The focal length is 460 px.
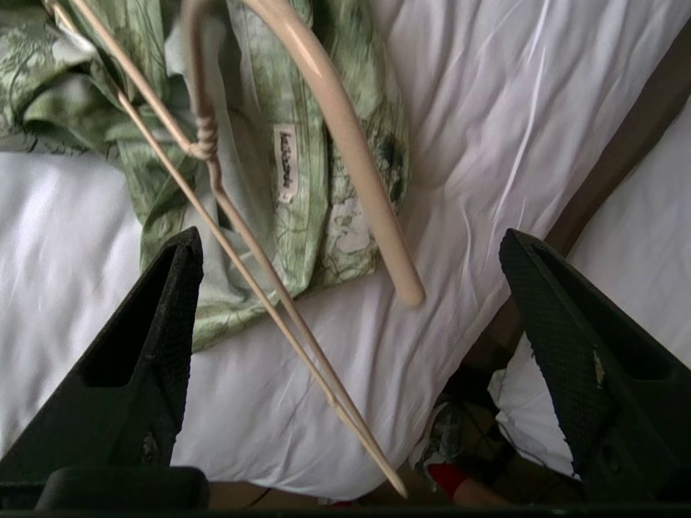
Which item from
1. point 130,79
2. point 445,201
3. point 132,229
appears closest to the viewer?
point 130,79

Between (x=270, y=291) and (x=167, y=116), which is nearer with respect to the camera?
(x=167, y=116)

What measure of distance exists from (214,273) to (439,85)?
241 mm

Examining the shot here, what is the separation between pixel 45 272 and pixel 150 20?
19.2 cm

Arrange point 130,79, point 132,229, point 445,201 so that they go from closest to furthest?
point 130,79 < point 132,229 < point 445,201

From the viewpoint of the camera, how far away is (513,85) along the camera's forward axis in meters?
0.42

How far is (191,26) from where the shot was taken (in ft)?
0.82

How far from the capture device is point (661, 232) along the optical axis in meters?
0.94

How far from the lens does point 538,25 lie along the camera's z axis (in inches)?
16.02

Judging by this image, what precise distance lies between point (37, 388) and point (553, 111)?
20.14 inches

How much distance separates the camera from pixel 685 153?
0.98 m

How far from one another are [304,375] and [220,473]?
0.470 feet

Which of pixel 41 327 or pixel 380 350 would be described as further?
pixel 380 350

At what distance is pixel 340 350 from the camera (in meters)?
0.44

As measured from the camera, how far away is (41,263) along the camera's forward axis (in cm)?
31.7

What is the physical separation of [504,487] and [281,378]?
4.419 feet

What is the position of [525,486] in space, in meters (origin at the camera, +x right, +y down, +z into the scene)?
(0.572, 0.729, 1.498)

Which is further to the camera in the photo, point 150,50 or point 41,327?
point 41,327

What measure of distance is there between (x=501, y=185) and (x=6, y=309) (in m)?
0.43

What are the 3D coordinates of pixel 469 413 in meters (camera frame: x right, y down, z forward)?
(0.398, 0.498, 1.511)

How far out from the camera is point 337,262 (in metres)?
0.38

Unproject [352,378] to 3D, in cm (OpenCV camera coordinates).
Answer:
(0.6, 11.8, 45.8)

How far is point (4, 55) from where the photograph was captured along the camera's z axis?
22.4cm
